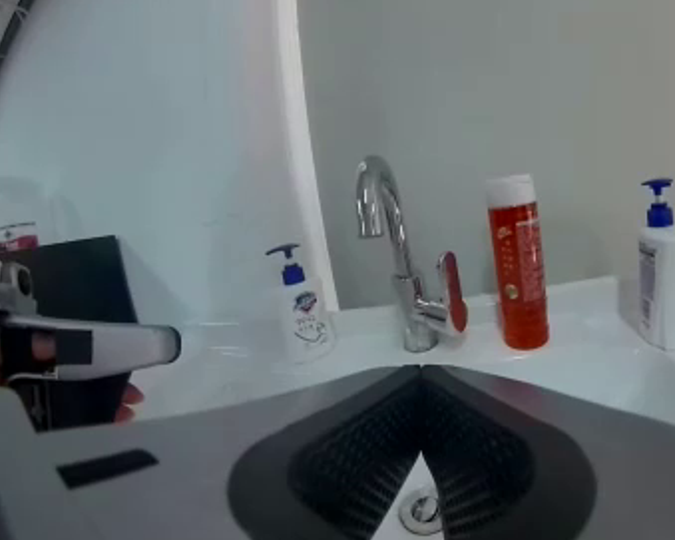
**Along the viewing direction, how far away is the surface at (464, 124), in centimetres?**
around 47.3 centimetres

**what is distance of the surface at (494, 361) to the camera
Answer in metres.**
around 0.339 metres

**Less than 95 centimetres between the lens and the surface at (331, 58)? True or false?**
true

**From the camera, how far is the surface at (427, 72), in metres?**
around 0.475 metres

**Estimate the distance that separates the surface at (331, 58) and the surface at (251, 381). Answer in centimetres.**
around 61.9 centimetres

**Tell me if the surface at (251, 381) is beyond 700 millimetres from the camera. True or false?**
false

